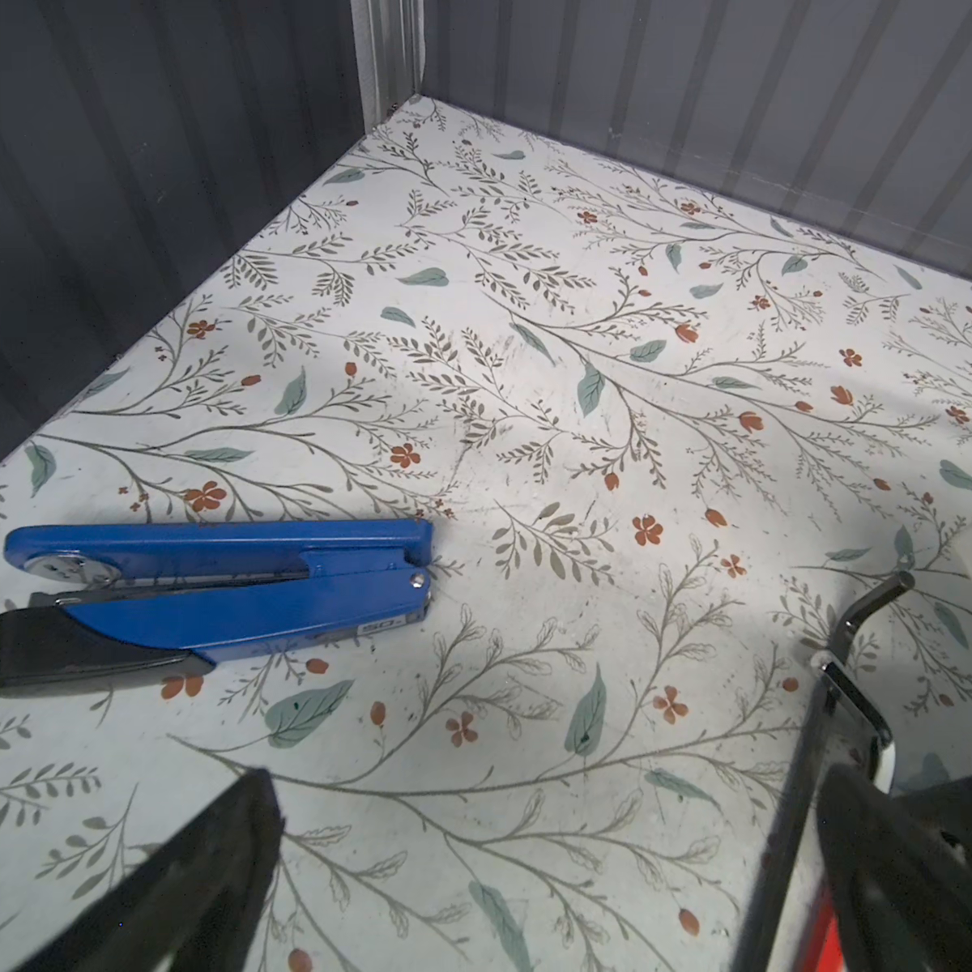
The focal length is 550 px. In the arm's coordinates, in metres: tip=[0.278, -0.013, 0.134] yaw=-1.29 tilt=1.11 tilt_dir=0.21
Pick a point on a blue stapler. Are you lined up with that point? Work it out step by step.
Blue stapler: at (197, 595)
Spot straight below the gripper: (493, 862)
Error right in the picture ~ -0.114 m
Error up in the picture ~ 0.073 m
Picture right, in the arm's axes = (cos(yaw), sin(yaw)) = (cos(-1.29), sin(-1.29)) = (0.277, -0.961)
Picture up, in the arm's axes = (-sin(yaw), cos(yaw)) = (0.961, 0.277)
Move = error right * picture right + error up * picture up = -0.114 * (0.277, -0.961) + 0.073 * (0.961, 0.277) = (0.039, 0.130) m
Target = tip + move = (0.278, -0.013) + (0.039, 0.130) = (0.317, 0.117) m
Distance to move = sqrt(0.039**2 + 0.130**2) = 0.136 m
Lined up (within 0.02 m)? 0.136 >= 0.02, so no
